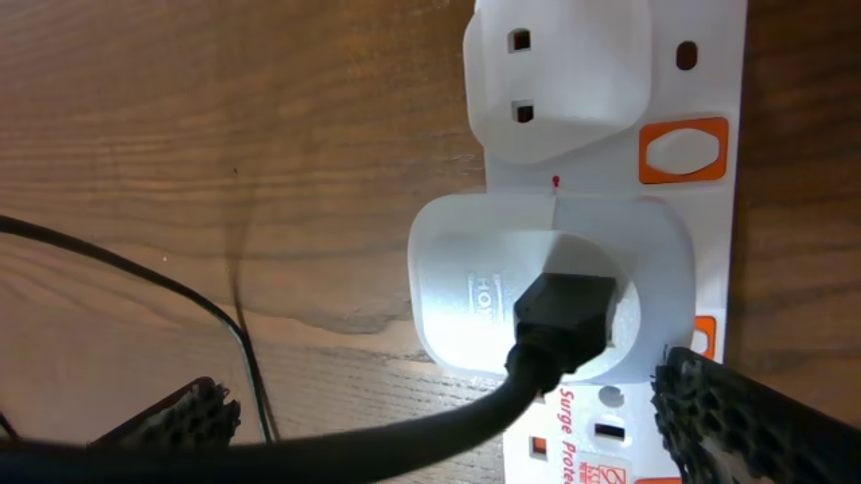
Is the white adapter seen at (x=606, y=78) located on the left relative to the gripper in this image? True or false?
False.

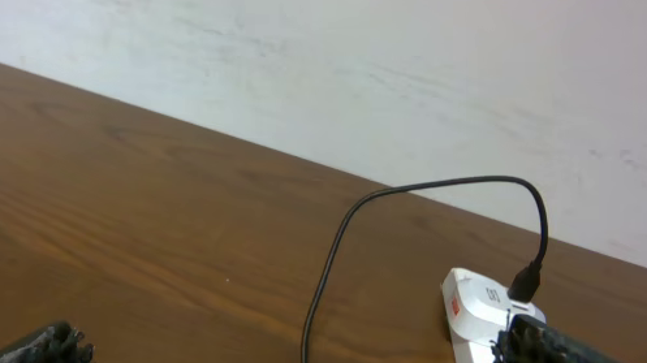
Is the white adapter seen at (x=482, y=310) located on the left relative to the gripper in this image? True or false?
False.

